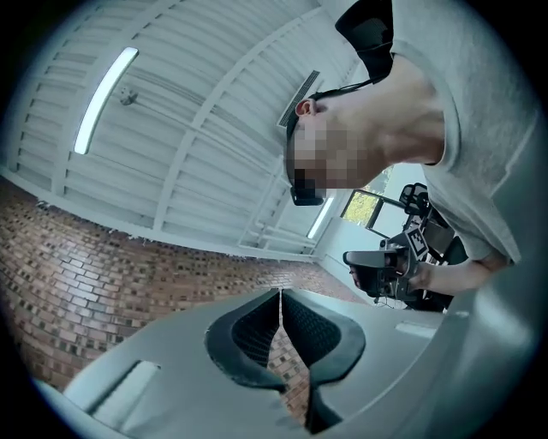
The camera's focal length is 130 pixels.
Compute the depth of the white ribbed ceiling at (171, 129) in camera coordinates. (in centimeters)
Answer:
I'd say 106.1 cm.
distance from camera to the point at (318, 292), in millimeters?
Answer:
That's 1823 mm.
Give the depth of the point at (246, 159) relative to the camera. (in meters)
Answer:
It's roughly 1.699 m from the lens.
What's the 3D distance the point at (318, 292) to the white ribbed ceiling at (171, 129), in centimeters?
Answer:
About 298.2 cm apart.
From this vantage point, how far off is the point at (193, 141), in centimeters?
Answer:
126.3 cm or so.
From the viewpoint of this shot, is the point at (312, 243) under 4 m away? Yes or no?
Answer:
Yes.
